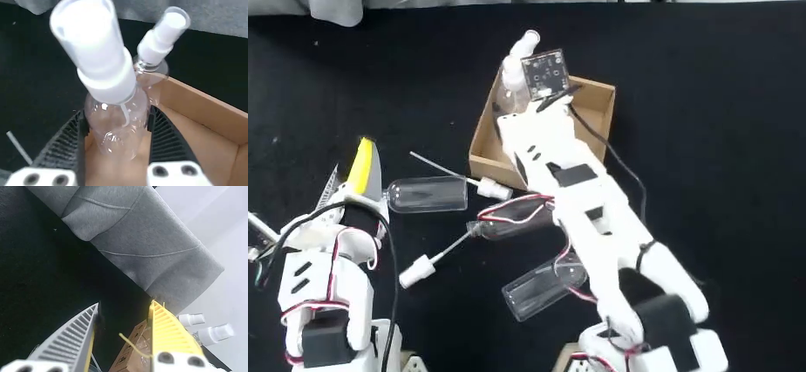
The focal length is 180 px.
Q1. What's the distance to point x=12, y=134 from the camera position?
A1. The z-distance from the camera to point x=12, y=134 is 8.9 in.

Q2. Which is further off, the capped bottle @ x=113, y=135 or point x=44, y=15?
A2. Given the capped bottle @ x=113, y=135 and point x=44, y=15, the farther one from the lens is point x=44, y=15.

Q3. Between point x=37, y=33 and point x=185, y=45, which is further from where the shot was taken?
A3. Measured from the camera, the farther of point x=185, y=45 and point x=37, y=33 is point x=37, y=33.

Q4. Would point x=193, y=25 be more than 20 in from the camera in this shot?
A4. No

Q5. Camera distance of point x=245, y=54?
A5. In this image, the depth of point x=245, y=54 is roughly 10.8 in.

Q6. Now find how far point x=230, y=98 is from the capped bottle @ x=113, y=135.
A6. The distance of the capped bottle @ x=113, y=135 from point x=230, y=98 is about 7.3 in.

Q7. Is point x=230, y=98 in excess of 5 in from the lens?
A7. Yes

